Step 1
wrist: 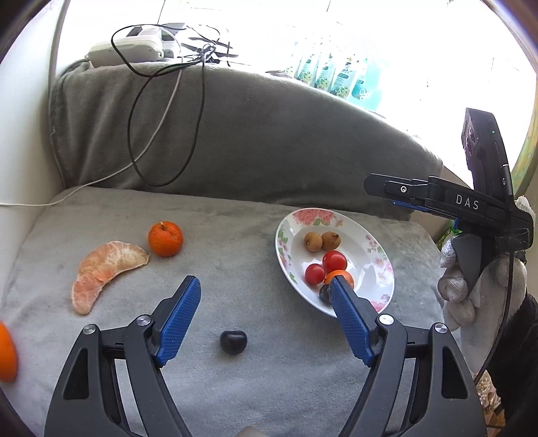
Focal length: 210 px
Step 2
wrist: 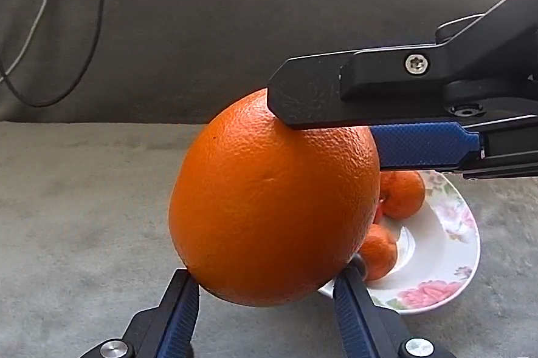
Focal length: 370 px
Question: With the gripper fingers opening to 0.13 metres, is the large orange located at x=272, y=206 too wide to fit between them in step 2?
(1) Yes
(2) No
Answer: 2

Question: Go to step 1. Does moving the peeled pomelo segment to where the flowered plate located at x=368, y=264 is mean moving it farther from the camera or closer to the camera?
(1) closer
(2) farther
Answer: 2

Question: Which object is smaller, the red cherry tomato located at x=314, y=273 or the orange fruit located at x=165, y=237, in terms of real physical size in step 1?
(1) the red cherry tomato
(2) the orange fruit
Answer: 1

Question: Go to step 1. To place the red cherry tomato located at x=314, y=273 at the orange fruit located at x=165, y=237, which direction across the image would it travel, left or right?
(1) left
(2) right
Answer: 1

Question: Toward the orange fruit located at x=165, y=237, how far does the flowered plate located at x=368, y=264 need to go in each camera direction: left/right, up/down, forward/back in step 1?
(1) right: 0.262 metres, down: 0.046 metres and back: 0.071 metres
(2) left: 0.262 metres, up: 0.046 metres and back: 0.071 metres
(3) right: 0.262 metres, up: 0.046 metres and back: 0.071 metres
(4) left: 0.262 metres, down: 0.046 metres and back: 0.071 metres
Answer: 2

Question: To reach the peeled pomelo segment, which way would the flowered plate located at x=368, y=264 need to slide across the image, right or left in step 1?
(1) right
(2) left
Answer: 2

